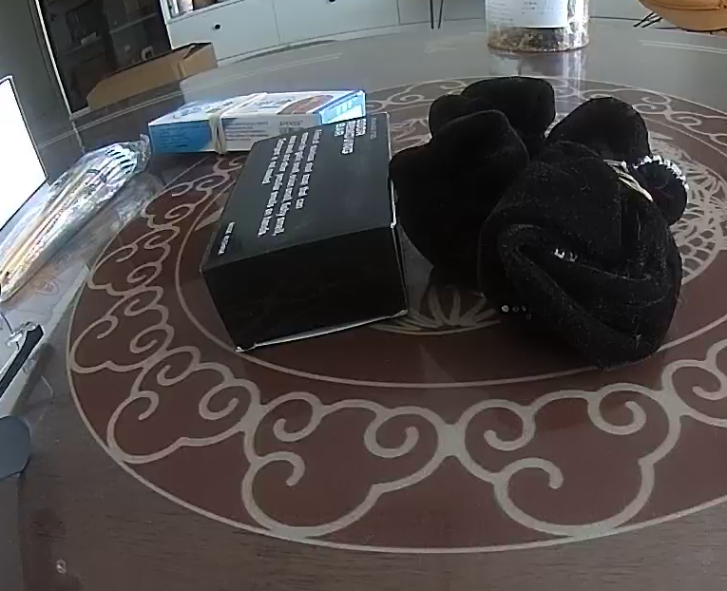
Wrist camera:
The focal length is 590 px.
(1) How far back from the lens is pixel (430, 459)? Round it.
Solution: 14 cm
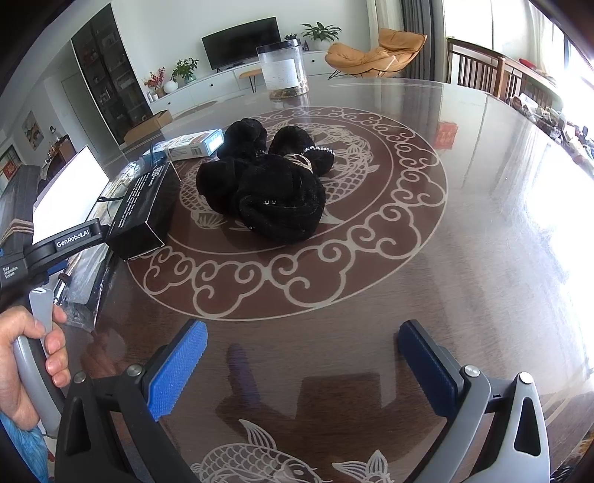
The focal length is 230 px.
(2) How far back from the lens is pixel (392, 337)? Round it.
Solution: 11 cm
